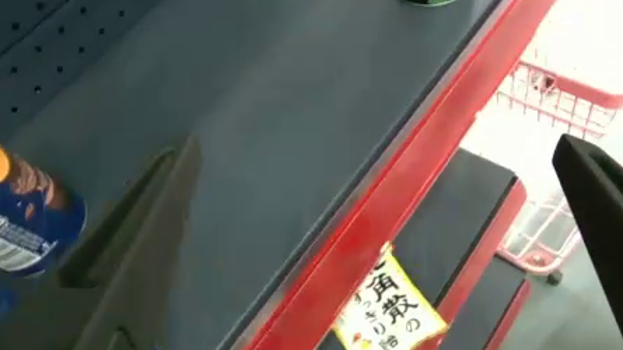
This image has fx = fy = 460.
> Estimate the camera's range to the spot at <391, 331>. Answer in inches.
~24 in.
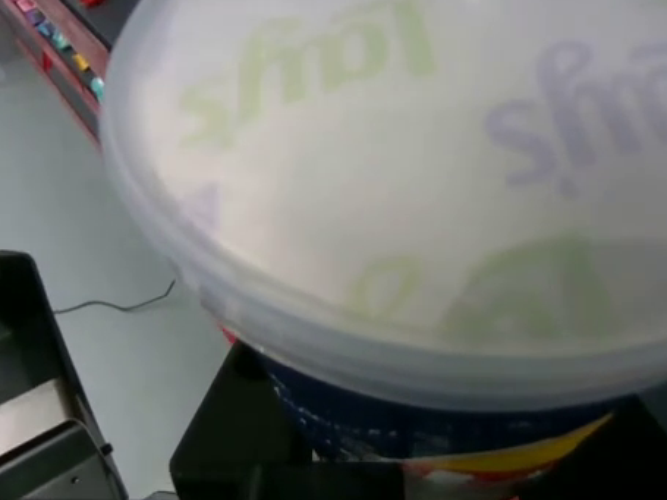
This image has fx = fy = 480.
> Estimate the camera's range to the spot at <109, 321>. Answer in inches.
~57 in.
